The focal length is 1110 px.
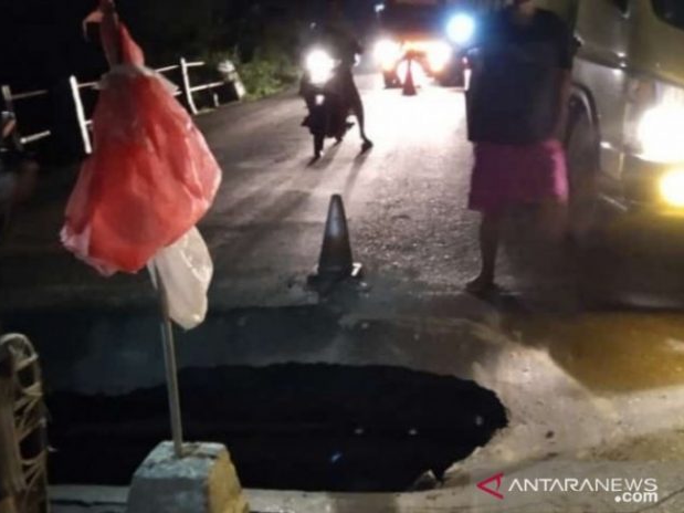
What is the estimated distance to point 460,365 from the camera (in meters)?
5.92

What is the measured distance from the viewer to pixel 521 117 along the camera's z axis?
6493 mm

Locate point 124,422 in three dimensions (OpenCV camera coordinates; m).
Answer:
(-1.16, 0.88, 5.89)

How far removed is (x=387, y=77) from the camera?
74.5ft

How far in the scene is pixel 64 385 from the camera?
6277 millimetres

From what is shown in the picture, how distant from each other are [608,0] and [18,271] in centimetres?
452

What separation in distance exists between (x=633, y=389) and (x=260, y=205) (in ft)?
17.0

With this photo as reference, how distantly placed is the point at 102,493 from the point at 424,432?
64.6 inches

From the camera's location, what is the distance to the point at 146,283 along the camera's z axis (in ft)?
24.6

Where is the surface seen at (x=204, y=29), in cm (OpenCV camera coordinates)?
(-317, -525, 2560)

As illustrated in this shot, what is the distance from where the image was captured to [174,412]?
12.5 ft

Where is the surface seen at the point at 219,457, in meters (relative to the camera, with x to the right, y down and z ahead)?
(-0.43, 0.71, 3.91)

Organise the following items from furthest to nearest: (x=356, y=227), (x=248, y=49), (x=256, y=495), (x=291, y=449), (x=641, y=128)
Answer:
1. (x=248, y=49)
2. (x=356, y=227)
3. (x=641, y=128)
4. (x=291, y=449)
5. (x=256, y=495)

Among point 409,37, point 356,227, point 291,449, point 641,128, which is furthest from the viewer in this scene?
point 409,37

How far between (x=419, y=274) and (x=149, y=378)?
81.5 inches

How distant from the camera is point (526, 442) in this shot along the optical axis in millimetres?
5068

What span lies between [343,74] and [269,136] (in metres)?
3.48

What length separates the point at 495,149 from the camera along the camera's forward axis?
6.60 meters

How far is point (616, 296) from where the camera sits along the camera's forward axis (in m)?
6.84

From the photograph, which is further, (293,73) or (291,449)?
(293,73)

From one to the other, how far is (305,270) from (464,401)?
2274 millimetres

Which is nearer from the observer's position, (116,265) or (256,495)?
(116,265)
